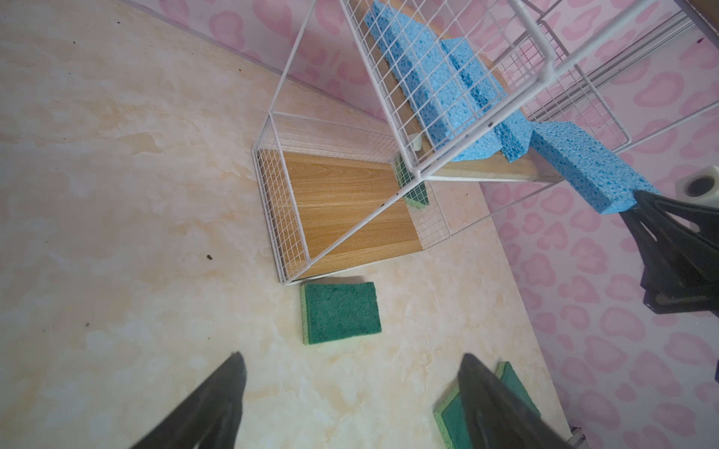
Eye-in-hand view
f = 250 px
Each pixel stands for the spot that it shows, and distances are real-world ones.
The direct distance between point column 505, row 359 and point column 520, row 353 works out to seventy-two millimetres.
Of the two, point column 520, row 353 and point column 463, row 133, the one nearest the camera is point column 463, row 133.
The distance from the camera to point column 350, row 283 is three hundred eighty-nine millimetres.
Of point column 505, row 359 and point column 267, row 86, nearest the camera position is point column 267, row 86.
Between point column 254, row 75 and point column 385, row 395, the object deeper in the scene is point column 254, row 75.
